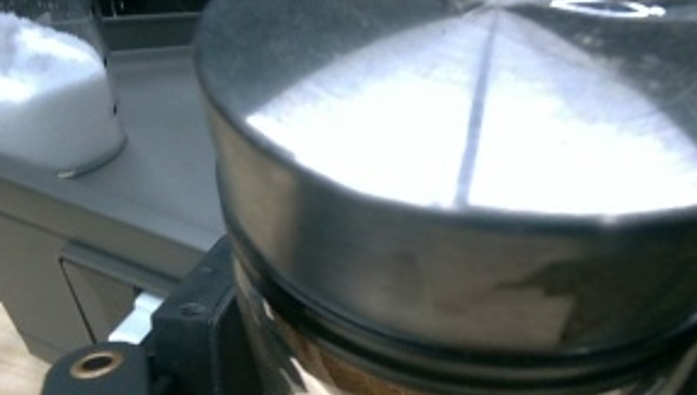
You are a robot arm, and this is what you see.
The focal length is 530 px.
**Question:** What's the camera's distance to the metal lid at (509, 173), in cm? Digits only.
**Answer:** 4.3

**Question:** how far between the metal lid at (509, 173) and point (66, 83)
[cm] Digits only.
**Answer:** 21.6

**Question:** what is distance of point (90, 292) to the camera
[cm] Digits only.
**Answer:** 20.3

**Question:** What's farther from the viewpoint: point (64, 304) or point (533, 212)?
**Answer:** point (64, 304)

